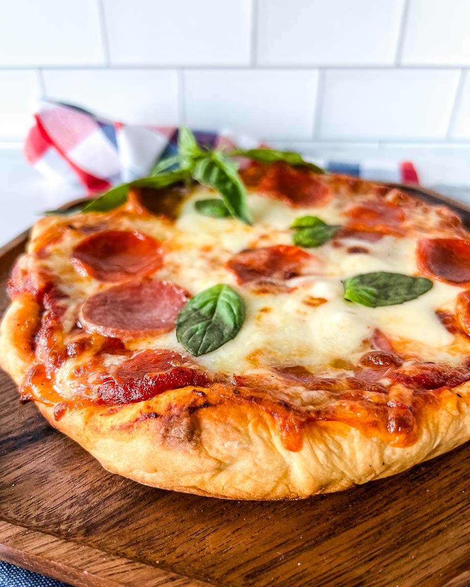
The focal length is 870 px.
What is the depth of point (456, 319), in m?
0.360
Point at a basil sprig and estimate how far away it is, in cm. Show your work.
Position in the image: (202, 173)
Endpoints: (52, 211), (317, 167)
Size in the image = √((317 − 52)² + (211 − 167)²) = 269 px
Physical size ≈ 13.4 cm
Distance = focal length × physical size ÷ size in the image = 870 × 13.4 ÷ 269 = 43.3 cm
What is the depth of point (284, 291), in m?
0.371
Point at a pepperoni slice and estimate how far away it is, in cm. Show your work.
Position in the image: (147, 377)
Endpoints: (96, 390), (204, 372)
Size in the image = √((204 − 96)² + (390 − 372)²) = 109 px
Physical size ≈ 4.1 cm
Distance = focal length × physical size ÷ size in the image = 870 × 4.1 ÷ 109 = 32.7 cm
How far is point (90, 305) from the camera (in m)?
0.365
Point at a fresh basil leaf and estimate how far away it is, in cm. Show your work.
Position in the image: (124, 189)
Endpoints: (82, 210), (186, 171)
Size in the image = √((186 − 82)² + (210 − 171)²) = 111 px
Physical size ≈ 5.4 cm
Distance = focal length × physical size ÷ size in the image = 870 × 5.4 ÷ 111 = 42.3 cm
